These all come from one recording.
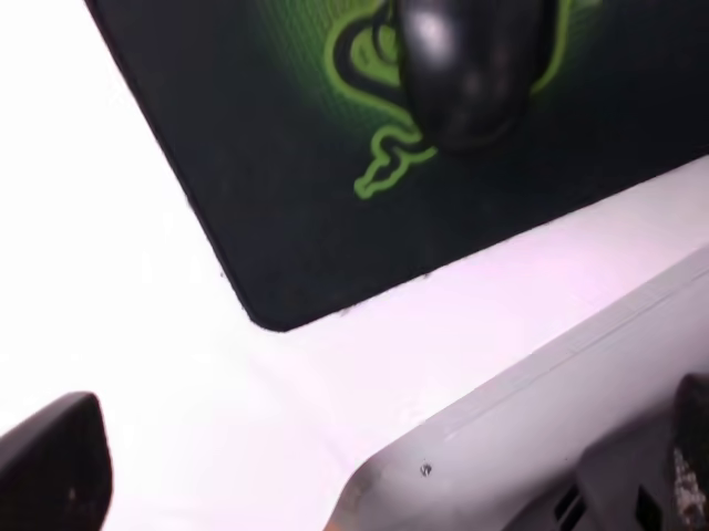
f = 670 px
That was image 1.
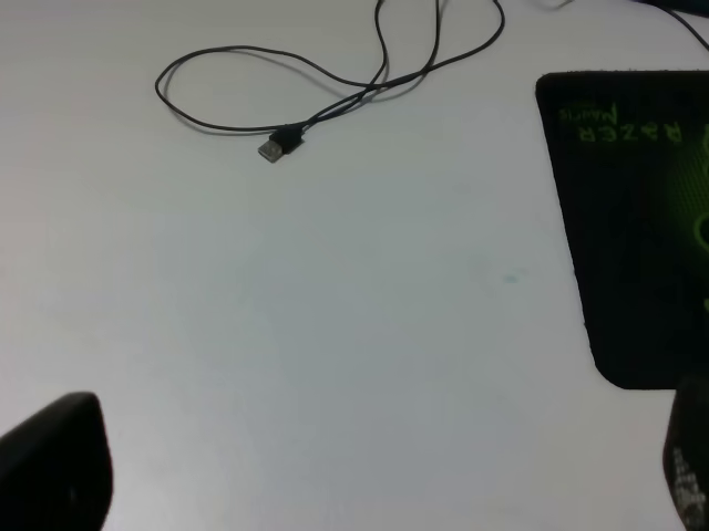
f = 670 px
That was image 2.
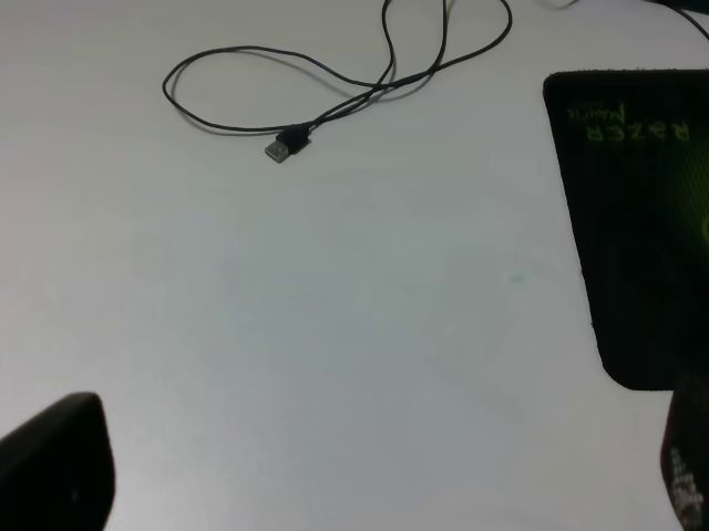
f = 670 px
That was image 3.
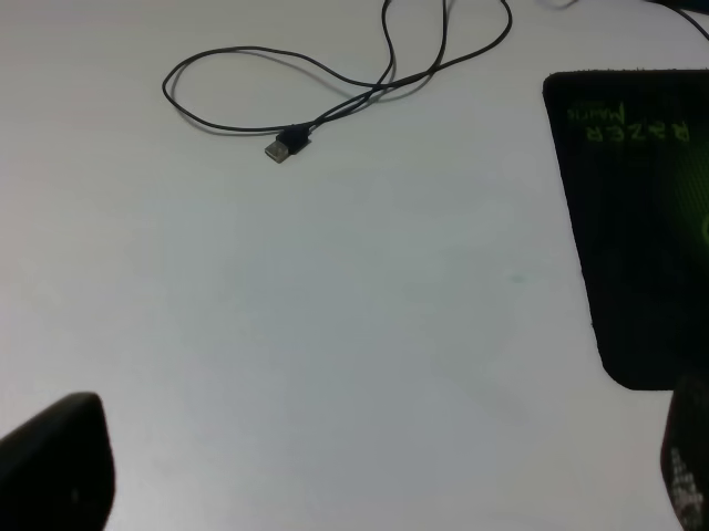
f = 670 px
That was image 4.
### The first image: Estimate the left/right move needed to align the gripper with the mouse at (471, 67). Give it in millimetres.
right 40 millimeters

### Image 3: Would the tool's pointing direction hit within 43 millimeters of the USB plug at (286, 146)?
no

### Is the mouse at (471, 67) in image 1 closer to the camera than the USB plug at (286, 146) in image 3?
yes

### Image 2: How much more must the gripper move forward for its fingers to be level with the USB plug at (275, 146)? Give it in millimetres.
~350 millimeters

